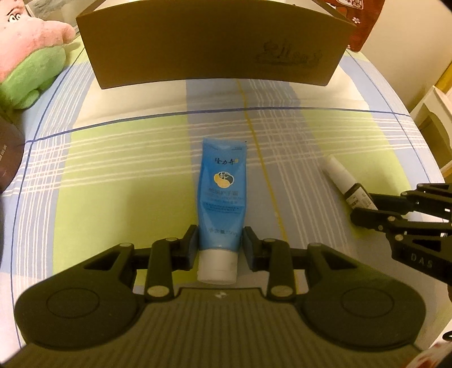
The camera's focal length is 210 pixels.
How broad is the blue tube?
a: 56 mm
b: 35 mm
b
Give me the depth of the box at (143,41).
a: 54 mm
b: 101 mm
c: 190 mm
c
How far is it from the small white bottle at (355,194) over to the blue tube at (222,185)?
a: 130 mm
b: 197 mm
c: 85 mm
a
